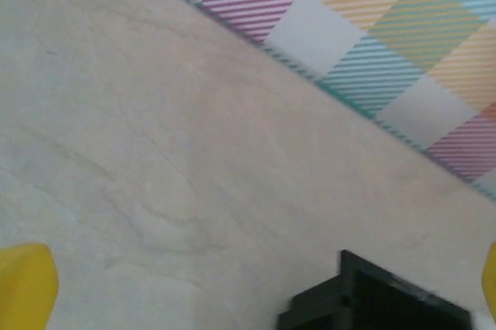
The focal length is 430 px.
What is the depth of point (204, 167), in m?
0.361
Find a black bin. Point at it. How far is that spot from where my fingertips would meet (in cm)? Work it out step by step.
Where the fingertips would meet: pixel (268, 265), depth ≈ 9.3 cm
Black bin: pixel (380, 320), depth ≈ 32.7 cm
Forward = object depth − fingertip depth = 32.7 − 9.3 = 23.4 cm
Right of the fingertips ≈ 8.8 cm
Down from the fingertips ≈ 13.2 cm
Straight-line distance = √(forward² + right² + down²) = √(23.4² + 8.8² + 13.2²) = 28.3 cm
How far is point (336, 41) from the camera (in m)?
0.495
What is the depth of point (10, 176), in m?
0.278
